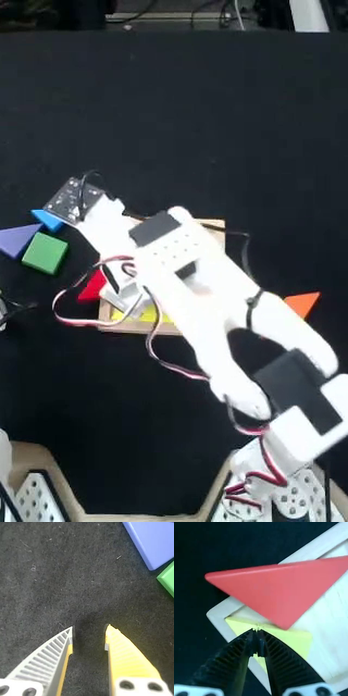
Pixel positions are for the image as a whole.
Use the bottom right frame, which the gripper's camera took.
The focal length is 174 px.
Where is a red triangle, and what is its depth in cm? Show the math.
Location: (278, 589)
Opposite edges: (280, 564), (288, 628)
Size in the image = √((288 - 280)² + (628 - 564)²) = 64 px
True size ≈ 4.7 cm
Distance = focal length × true size / size in the image = 174 × 4.7 / 64 = 12.8 cm
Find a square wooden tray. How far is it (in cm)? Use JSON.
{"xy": [347, 614], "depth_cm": 13.8}
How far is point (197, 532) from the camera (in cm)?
11.7
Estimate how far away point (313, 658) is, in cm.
15.1
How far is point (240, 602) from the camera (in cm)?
12.9
